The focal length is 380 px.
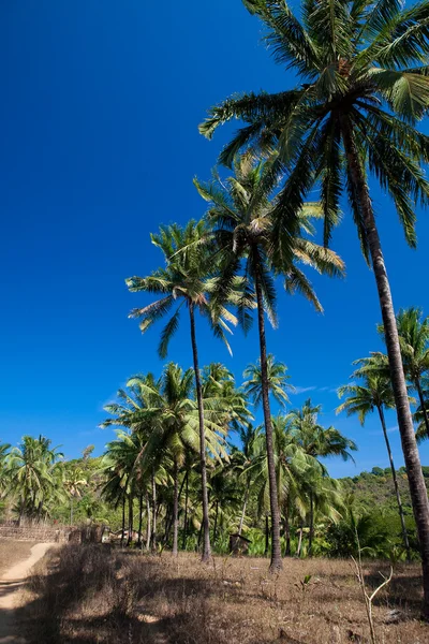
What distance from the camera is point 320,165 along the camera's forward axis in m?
10.4

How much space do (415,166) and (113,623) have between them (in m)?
11.8

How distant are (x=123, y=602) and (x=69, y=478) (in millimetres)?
58637

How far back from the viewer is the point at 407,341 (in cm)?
2138

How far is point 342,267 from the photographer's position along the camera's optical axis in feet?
43.9

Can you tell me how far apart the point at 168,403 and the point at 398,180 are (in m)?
17.0

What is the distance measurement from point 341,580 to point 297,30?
14659mm

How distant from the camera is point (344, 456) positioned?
31344mm

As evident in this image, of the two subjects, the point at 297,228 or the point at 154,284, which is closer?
the point at 297,228

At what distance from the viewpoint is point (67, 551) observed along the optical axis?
16.5m

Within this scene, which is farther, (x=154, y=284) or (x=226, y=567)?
(x=154, y=284)

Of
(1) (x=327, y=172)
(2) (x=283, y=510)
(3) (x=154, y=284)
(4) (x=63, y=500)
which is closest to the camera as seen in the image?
(1) (x=327, y=172)

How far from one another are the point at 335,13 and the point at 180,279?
12.6m

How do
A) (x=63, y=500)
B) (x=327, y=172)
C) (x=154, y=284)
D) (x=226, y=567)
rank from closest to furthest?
1. (x=327, y=172)
2. (x=226, y=567)
3. (x=154, y=284)
4. (x=63, y=500)

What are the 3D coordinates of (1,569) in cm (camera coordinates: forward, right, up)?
(1545, -861, -1000)

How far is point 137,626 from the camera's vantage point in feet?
21.2

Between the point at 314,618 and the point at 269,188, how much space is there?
918 cm

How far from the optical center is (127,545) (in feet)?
103

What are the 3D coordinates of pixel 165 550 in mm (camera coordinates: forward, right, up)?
(26938, -3442, -16073)

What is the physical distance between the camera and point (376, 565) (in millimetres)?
14453

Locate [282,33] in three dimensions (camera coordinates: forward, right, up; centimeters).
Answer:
(934, 166, 704)

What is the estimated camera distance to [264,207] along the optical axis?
46.3ft

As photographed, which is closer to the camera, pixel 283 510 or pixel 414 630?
pixel 414 630
